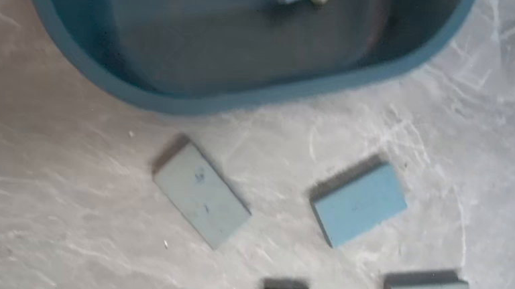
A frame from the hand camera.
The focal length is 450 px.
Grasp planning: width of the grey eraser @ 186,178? 2.4 cm
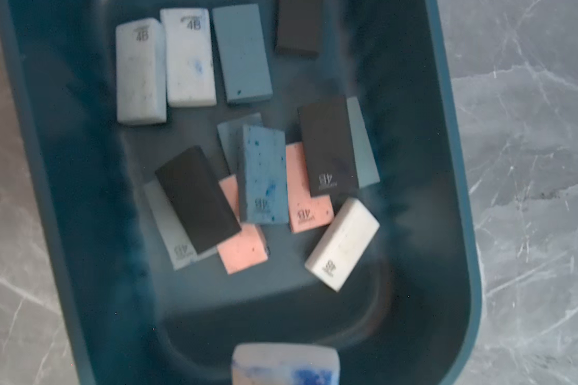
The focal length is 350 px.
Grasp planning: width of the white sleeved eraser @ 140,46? 2.5 cm
